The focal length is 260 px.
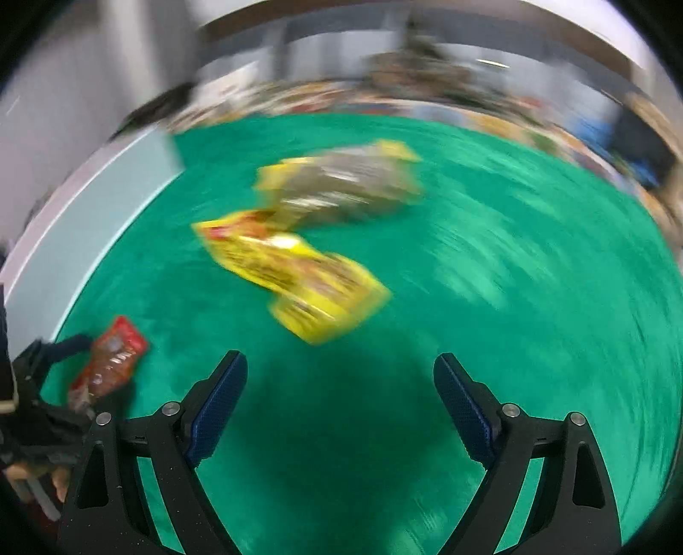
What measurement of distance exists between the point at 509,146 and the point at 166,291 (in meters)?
0.51

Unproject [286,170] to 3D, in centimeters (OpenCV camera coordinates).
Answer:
(-4.2, -9.2, 20.1)

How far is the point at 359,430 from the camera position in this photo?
5.13 inches

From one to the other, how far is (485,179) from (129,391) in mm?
418

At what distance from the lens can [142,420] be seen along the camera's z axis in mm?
60

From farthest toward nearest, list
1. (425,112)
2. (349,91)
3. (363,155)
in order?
(349,91)
(425,112)
(363,155)

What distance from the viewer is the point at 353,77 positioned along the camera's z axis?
0.86 meters

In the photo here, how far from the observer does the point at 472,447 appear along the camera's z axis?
0.219ft

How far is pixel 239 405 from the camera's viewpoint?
144mm

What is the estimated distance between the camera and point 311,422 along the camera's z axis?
0.445 feet

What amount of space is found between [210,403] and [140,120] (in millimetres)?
1752

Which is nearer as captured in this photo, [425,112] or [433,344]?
[433,344]

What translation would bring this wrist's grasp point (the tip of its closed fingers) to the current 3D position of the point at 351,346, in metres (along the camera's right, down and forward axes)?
(0.007, 0.004, 0.032)

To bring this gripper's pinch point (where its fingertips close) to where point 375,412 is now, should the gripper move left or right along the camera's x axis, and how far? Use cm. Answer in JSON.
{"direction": "right", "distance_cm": 2.1}

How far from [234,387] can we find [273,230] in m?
0.15

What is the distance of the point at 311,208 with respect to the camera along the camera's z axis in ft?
0.68

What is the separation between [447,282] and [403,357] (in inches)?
2.64

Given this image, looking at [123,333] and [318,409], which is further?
[123,333]

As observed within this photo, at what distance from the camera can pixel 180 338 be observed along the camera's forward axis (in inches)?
6.96

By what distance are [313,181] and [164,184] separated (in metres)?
0.31

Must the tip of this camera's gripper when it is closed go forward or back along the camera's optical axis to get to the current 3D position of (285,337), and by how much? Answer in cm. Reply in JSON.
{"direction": "forward", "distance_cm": 4.1}

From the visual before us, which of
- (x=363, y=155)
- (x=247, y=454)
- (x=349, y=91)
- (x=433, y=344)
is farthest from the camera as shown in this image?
(x=349, y=91)

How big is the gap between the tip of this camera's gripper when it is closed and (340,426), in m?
0.04

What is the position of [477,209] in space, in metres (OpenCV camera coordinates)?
(0.137, -0.071, 0.226)

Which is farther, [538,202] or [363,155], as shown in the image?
[538,202]

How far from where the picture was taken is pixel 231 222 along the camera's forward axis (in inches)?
9.07

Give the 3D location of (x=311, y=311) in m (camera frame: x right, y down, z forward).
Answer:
(-0.017, 0.019, 0.174)
